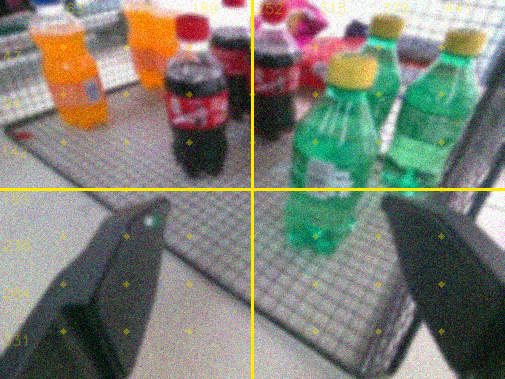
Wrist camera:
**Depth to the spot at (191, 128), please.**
~30.5 cm

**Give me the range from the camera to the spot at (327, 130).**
~20.8 cm

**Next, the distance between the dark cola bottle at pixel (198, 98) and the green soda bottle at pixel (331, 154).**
~14.2 cm

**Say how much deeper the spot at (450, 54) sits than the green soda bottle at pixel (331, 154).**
~5.5 cm

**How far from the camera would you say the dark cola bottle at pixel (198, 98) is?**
~28.8 cm

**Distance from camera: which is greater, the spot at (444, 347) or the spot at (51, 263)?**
the spot at (51, 263)

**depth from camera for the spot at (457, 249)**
~6.8 cm

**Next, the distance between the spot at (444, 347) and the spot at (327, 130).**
~15.6 cm

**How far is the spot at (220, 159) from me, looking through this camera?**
~34.7 cm

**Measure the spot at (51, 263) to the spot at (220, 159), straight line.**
~18.7 cm

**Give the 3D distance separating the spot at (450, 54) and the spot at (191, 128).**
~24.0 cm

